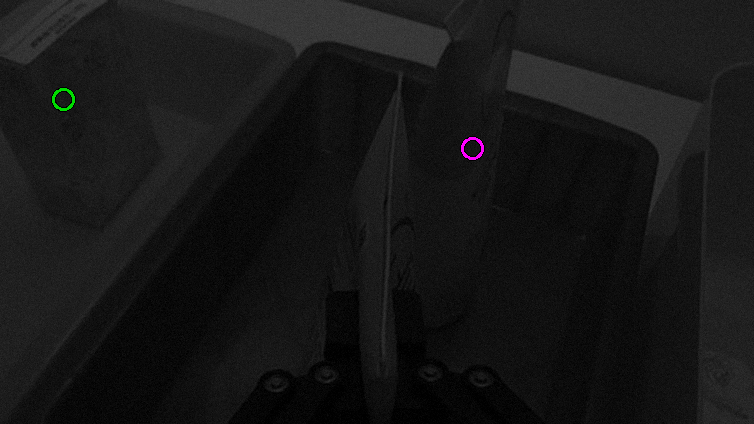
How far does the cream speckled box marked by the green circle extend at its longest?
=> 4.2 inches
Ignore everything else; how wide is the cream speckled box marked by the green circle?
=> 2.6 inches
